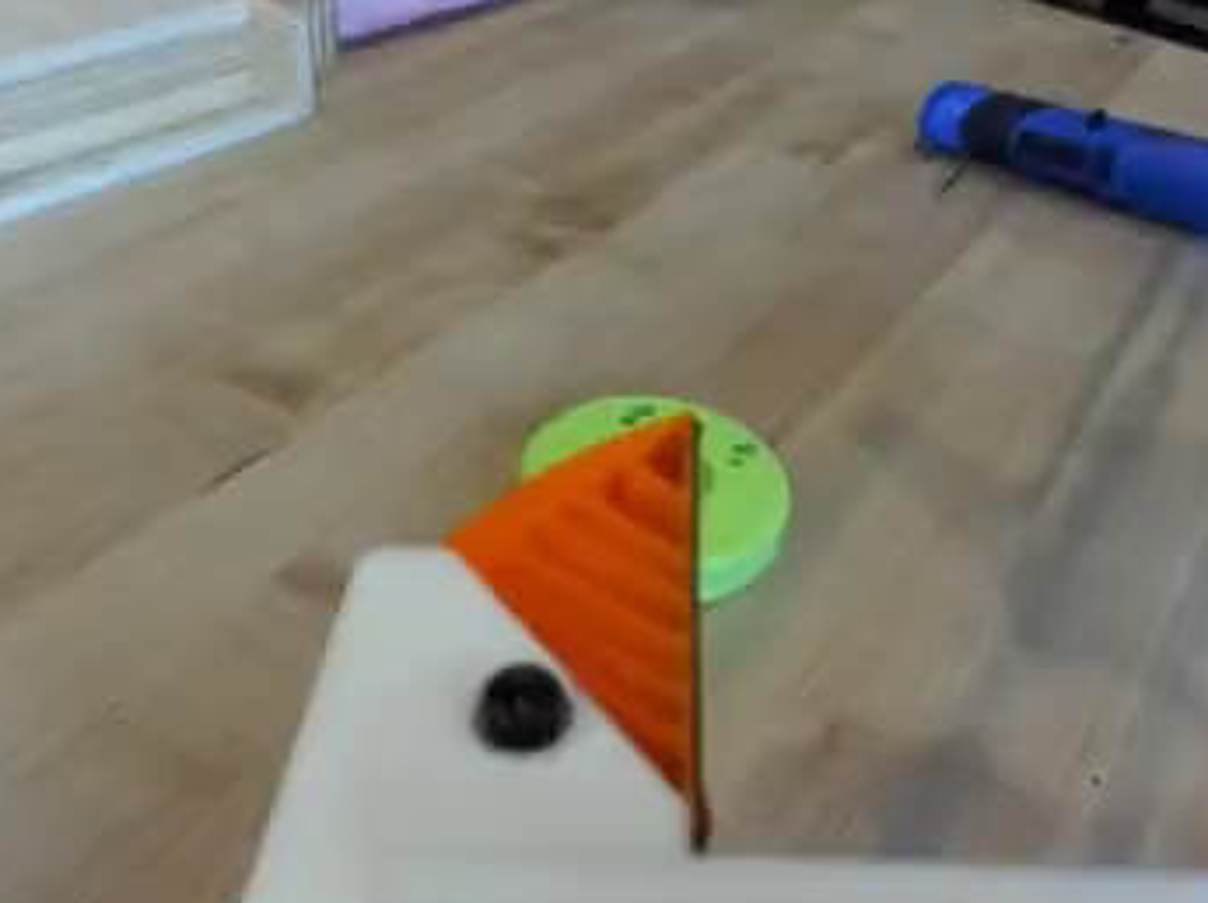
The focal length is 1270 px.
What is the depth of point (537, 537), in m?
0.14
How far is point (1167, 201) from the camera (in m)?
0.66
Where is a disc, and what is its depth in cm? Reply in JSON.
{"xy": [744, 505], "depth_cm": 41.4}
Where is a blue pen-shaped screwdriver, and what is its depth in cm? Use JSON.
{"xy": [1122, 159], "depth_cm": 66.3}
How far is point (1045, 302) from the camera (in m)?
0.59
